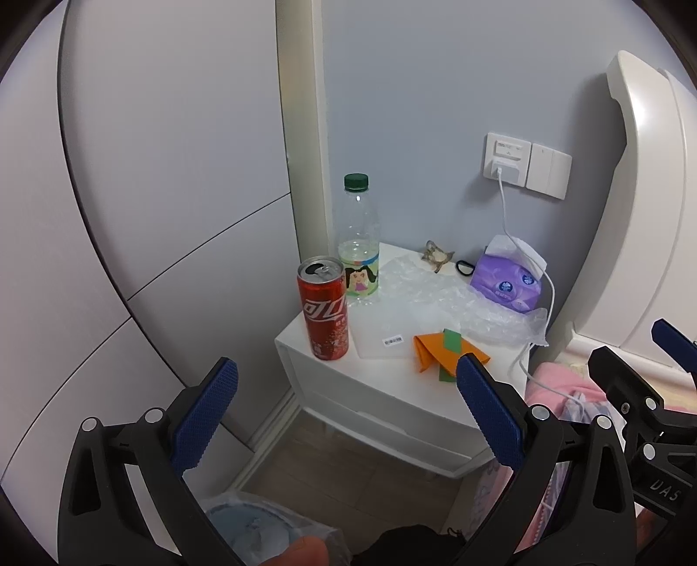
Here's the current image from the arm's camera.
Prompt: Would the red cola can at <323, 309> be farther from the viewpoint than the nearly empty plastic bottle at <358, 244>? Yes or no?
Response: no

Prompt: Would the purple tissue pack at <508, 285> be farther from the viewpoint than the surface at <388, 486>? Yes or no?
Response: no

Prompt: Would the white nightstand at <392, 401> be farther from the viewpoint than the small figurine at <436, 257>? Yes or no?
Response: no

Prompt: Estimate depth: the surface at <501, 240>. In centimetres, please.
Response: 42.2

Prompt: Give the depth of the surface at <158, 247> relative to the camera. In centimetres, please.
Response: 32.9

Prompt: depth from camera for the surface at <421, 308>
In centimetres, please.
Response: 43.7

